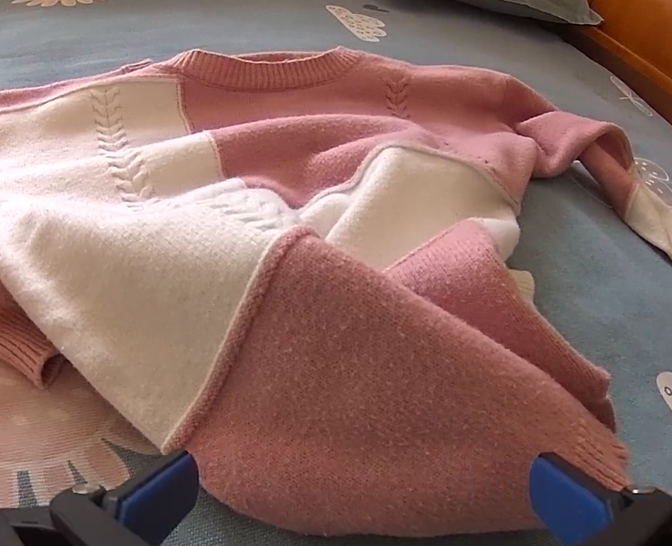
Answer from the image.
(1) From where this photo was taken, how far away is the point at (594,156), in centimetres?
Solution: 42.8 centimetres
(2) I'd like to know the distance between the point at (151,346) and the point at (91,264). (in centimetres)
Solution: 4.5 centimetres
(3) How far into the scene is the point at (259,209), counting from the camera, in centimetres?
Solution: 19.7 centimetres
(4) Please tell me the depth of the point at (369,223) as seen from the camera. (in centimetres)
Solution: 25.7 centimetres
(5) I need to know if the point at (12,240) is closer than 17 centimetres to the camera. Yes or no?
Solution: No
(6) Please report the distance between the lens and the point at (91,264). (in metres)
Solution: 0.198 metres
